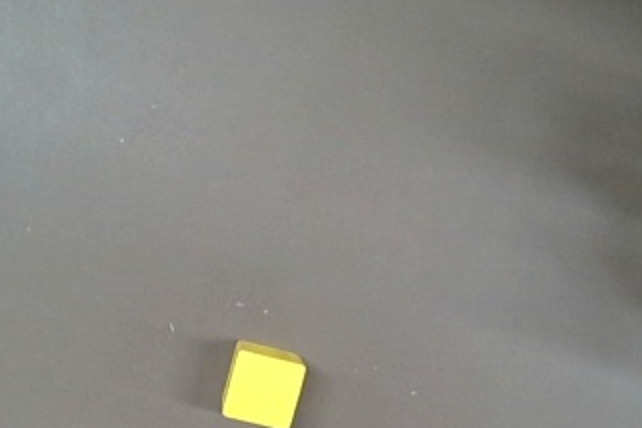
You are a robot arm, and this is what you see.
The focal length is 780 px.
For a two-finger grasp, how wide is the block? A rough figure will do. About 0.05 m.
Find the distance between the block and the camera. A rough figure will do. About 0.55 m.
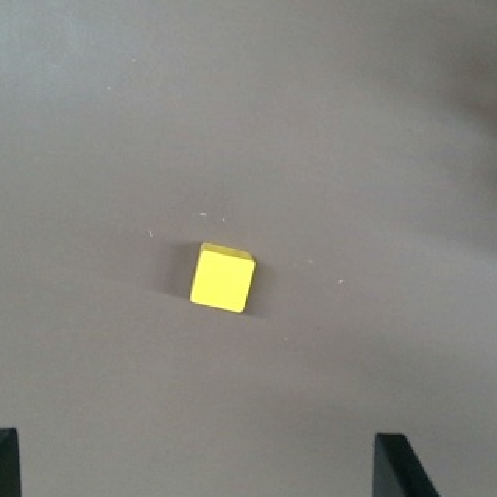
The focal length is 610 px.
For a two-finger grasp, how wide is the yellow block? A rough figure will do. About 0.05 m.
Find the distance between the yellow block and the camera. A rough figure will do. About 0.55 m.
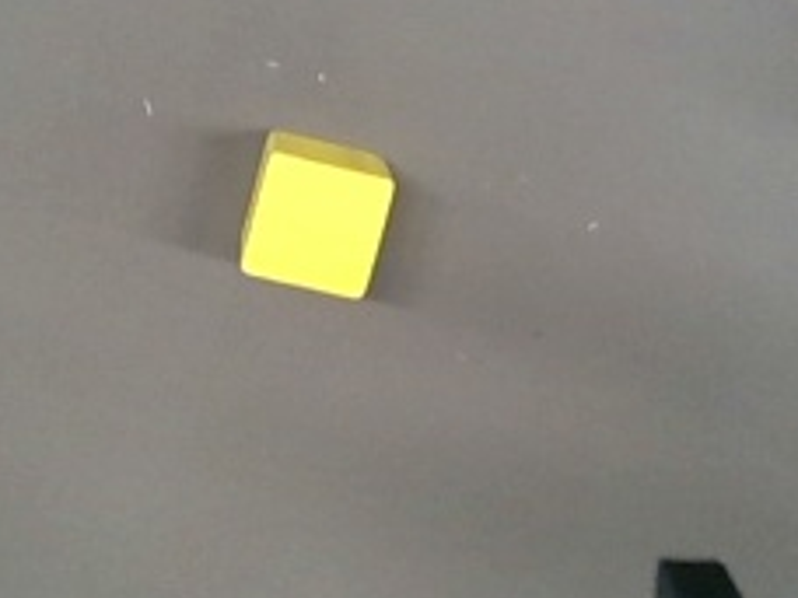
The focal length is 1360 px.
Find the distance between the block and the camera. A rough figure will do. About 0.52 m.
